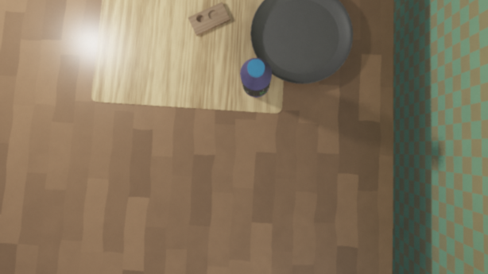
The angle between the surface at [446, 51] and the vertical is 0°.
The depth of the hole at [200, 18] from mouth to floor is 8mm.
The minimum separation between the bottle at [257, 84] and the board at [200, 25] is 123mm.
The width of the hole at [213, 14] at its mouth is 22mm.
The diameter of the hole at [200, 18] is 17mm.
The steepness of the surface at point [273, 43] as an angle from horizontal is 0°.
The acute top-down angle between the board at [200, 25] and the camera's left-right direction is 25°.
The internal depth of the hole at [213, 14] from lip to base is 4mm.
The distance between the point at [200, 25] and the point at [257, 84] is 229mm.
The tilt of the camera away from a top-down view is 3°.
